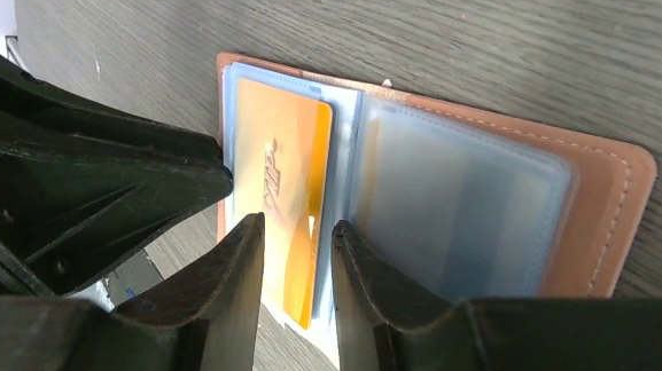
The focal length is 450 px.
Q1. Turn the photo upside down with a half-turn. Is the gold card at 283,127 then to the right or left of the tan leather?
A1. Right.

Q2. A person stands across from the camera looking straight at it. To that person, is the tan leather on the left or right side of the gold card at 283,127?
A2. Left.

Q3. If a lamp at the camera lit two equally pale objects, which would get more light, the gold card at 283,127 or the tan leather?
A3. The tan leather.

